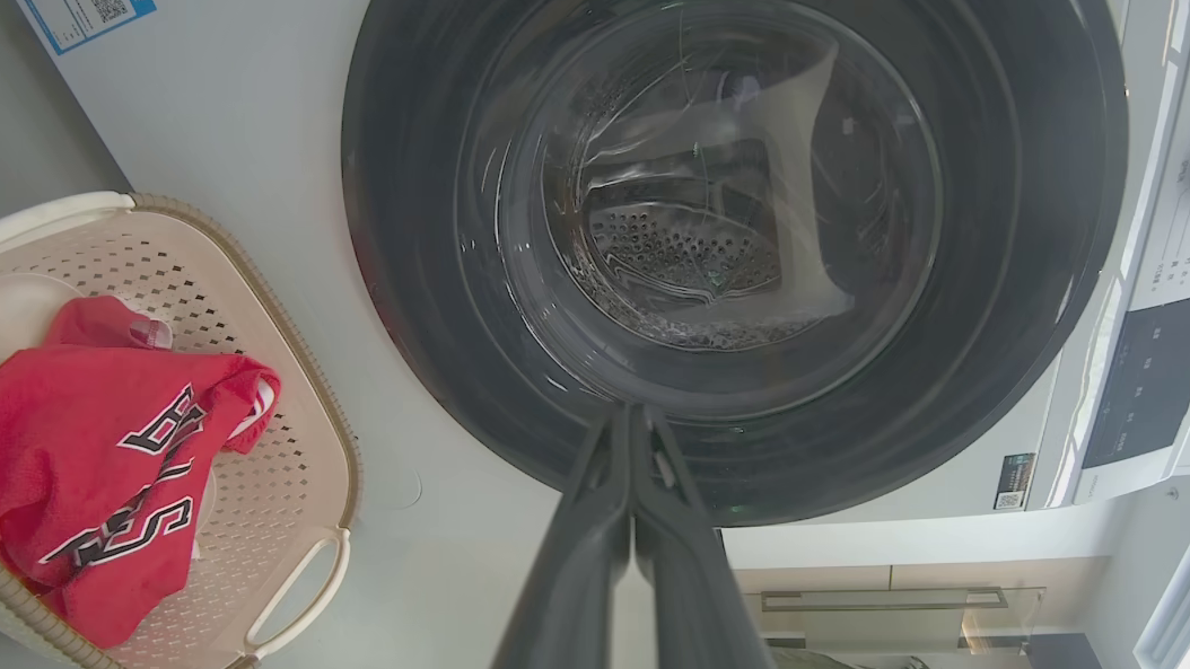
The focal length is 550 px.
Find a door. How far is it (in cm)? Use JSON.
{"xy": [416, 265], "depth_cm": 34.6}
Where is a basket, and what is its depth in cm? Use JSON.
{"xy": [315, 457], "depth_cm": 41.7}
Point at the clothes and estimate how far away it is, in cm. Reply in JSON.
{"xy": [68, 434], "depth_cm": 30.0}
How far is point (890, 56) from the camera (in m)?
0.286
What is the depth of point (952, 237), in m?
0.317
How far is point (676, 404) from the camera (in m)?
0.435
